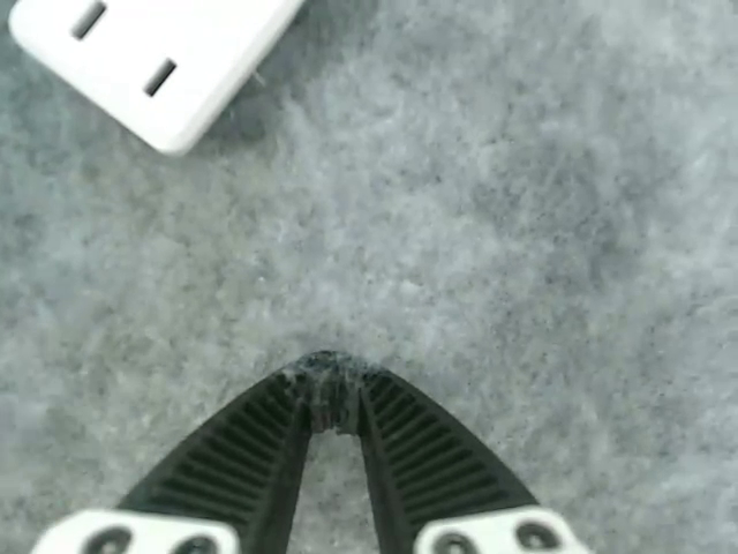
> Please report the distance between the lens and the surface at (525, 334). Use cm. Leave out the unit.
12.2
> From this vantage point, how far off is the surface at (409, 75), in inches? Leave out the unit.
4.2
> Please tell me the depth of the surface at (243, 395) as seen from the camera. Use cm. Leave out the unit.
10.4
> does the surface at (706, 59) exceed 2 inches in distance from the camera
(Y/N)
Y
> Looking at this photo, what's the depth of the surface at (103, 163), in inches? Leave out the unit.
4.0
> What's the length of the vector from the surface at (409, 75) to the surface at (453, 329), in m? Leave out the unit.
0.056
